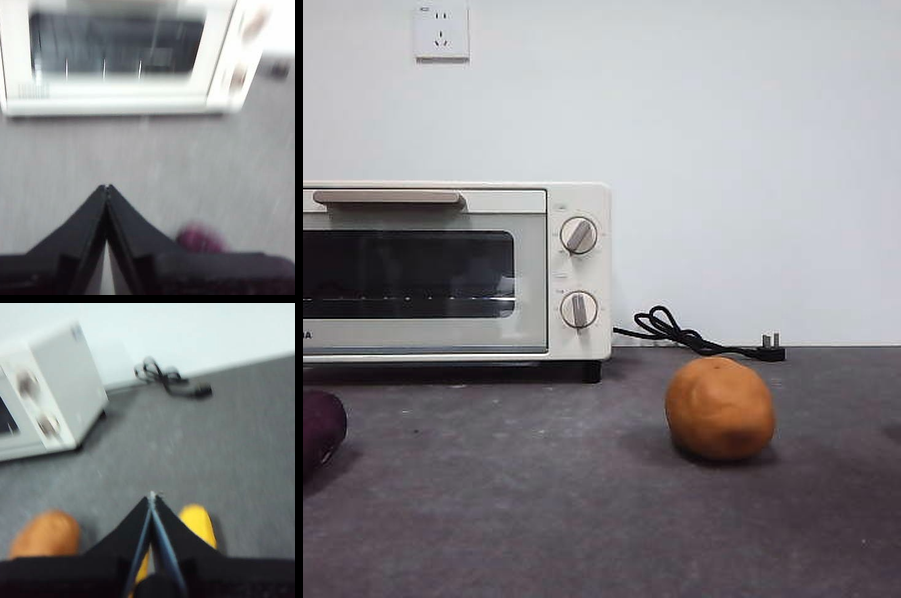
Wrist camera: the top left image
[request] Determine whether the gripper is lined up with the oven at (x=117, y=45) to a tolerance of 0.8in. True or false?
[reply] false
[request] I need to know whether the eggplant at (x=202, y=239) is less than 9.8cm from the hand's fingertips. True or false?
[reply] false
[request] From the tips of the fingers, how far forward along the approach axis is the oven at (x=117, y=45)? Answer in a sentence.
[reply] The forward distance from the fingertips along the gripper's axis to the oven at (x=117, y=45) is 305mm.
